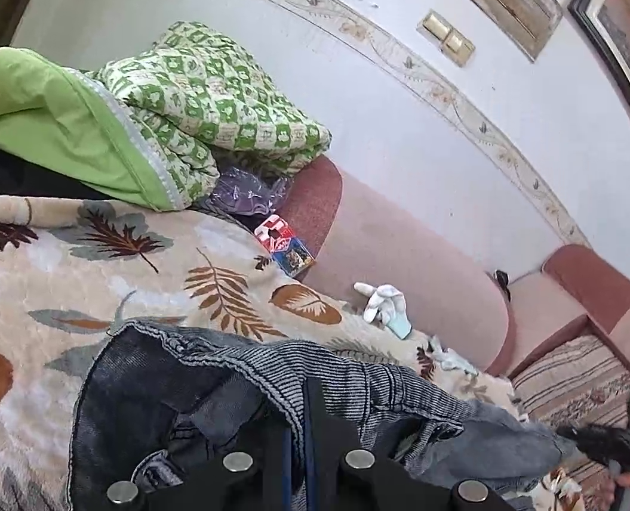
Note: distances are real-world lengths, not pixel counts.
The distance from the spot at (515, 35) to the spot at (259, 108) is 34 inches.
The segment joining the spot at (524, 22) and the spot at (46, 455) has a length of 54 inches.
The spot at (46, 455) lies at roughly 6 inches from the camera.
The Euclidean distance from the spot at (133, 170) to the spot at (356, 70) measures 26 inches.
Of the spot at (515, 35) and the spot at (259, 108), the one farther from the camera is the spot at (515, 35).
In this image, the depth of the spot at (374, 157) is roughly 38 inches.
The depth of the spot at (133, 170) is 17 inches.
